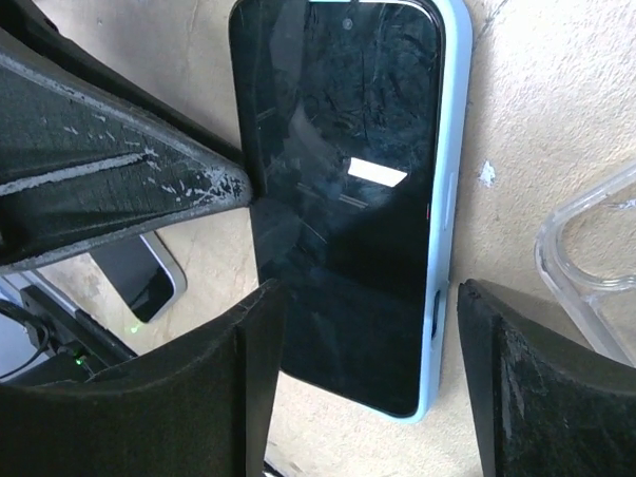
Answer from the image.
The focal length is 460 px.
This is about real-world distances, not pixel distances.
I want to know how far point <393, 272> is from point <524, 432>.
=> 7.2 cm.
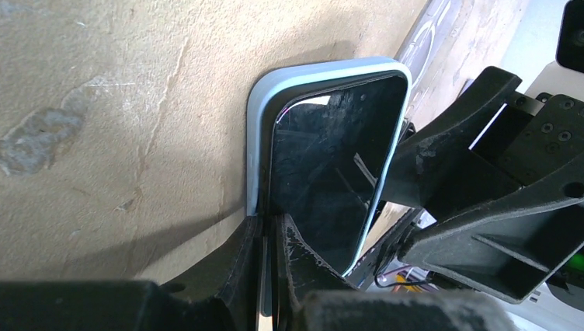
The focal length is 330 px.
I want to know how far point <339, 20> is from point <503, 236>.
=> 12.9 cm.
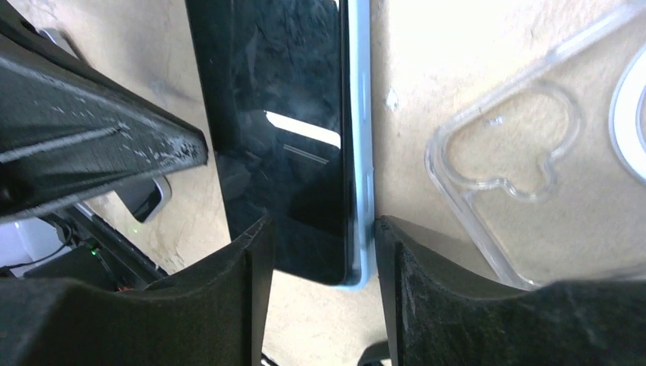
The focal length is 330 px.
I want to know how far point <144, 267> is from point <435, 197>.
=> 30.2 cm.
